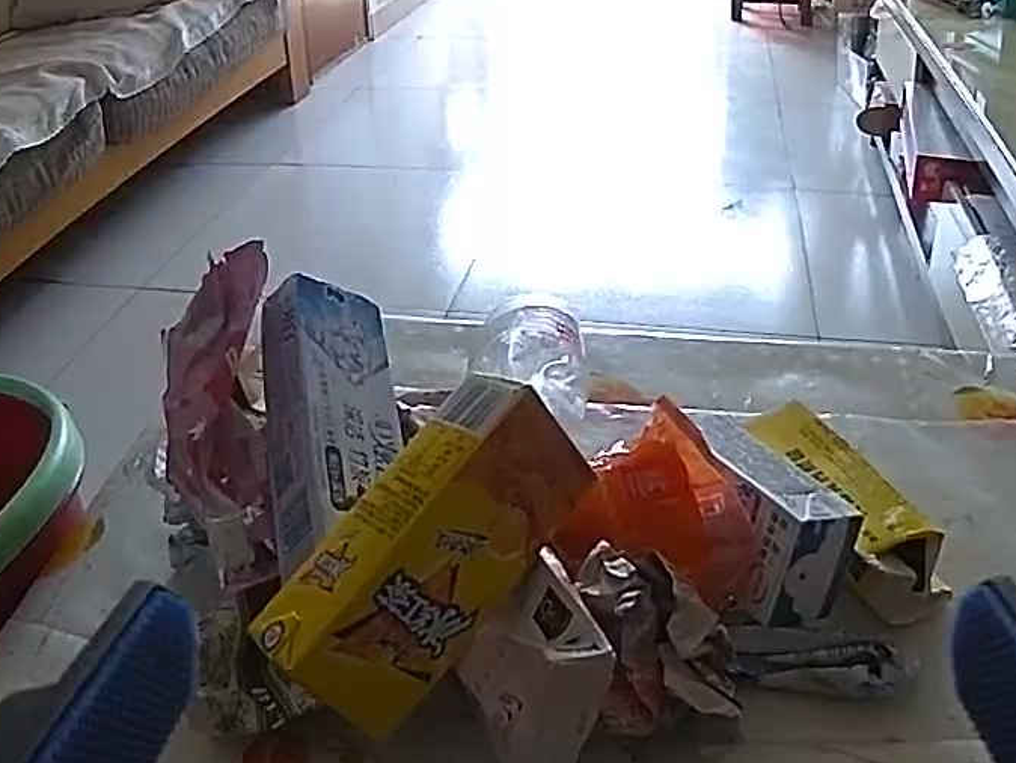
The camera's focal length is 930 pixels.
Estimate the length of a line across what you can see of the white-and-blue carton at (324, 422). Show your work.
Actual size ≈ 5.9 cm
Edges: (265, 428), (400, 415)
Apparent size = sqrt((400 - 265)^2 + (428 - 415)^2) = 136 px
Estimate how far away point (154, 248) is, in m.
1.70
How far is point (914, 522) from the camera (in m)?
0.38
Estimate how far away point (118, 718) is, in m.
0.09
